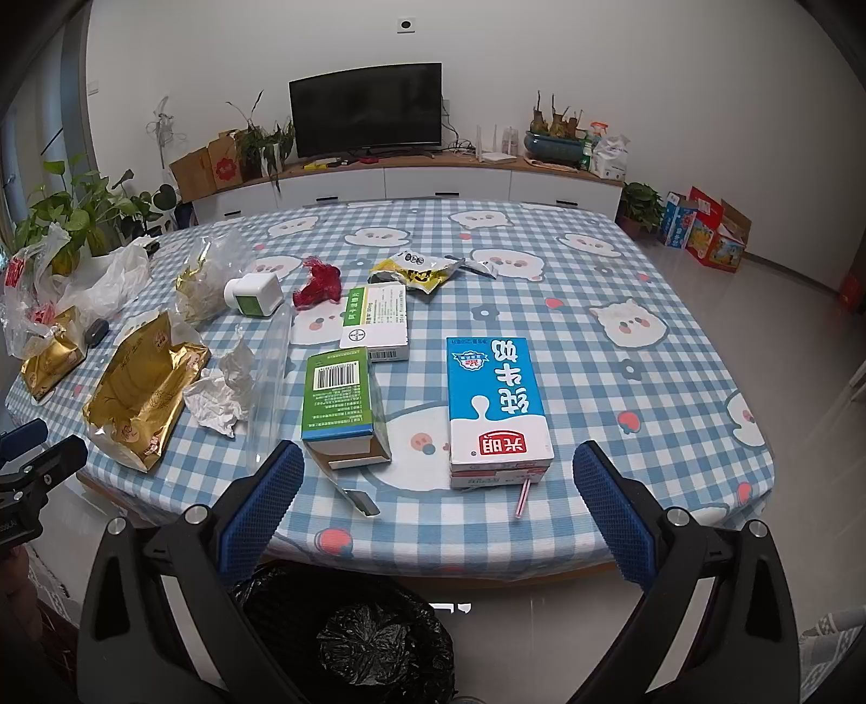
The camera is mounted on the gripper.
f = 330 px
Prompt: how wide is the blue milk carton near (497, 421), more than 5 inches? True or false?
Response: False.

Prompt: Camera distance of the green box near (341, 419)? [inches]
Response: Estimated at 7.9 inches.

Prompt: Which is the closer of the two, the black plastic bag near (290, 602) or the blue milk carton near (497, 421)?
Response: The blue milk carton is the nearer one.

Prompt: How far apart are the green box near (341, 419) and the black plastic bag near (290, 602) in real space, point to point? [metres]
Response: That's roughly 0.388 metres.

